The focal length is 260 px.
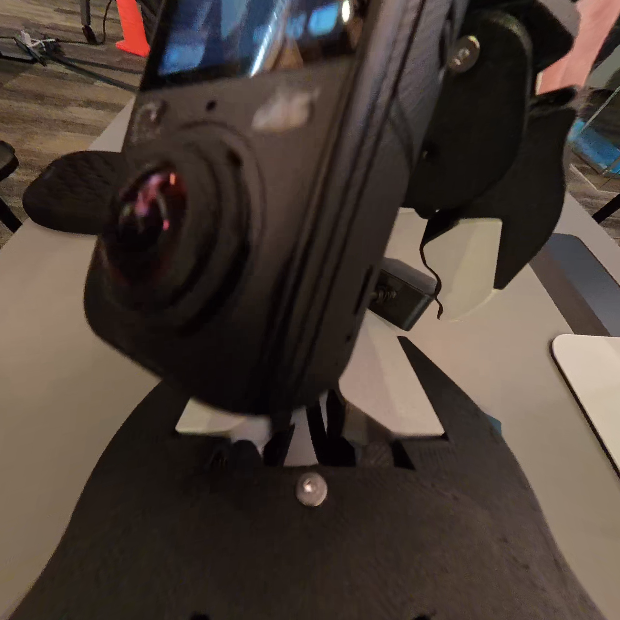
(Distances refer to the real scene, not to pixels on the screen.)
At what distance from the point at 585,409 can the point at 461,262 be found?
243 mm

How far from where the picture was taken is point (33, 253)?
0.792 ft

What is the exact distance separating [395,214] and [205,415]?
2.53 inches

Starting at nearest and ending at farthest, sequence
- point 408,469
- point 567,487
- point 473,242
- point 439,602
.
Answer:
1. point 439,602
2. point 408,469
3. point 473,242
4. point 567,487

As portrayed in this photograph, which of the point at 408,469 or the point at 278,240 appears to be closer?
the point at 278,240

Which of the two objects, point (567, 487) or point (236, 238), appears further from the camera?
point (567, 487)

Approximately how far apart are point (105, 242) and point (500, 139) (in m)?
0.091

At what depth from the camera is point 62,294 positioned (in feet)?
0.734

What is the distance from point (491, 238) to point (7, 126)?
2725mm

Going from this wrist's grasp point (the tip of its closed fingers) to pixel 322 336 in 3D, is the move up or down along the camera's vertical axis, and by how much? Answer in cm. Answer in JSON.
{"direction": "down", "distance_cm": 1.9}

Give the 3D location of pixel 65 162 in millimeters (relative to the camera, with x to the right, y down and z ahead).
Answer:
(-271, -163, 288)

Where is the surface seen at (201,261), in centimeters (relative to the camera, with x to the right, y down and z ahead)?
(-1.7, -0.7, 4.0)

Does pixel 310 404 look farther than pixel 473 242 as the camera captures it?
No

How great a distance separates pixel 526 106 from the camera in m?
0.058

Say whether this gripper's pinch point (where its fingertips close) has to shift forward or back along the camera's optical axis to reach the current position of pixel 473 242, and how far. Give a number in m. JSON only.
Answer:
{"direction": "back", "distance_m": 0.054}

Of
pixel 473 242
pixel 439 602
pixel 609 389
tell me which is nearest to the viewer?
pixel 439 602

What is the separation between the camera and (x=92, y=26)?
2683mm

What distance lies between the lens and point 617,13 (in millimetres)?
72

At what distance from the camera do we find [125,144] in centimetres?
5.2

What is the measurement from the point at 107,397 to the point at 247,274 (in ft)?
0.690

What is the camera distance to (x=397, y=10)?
3.4 centimetres

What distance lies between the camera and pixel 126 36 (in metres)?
2.438

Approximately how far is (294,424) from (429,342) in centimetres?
14.9

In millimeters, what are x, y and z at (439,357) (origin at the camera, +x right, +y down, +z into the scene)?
(121, 44, 243)

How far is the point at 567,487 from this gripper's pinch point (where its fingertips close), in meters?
0.247

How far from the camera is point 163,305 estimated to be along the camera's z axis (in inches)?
1.65

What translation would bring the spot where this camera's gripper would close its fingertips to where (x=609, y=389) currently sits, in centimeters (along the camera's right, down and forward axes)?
(28.1, 9.0, 9.2)
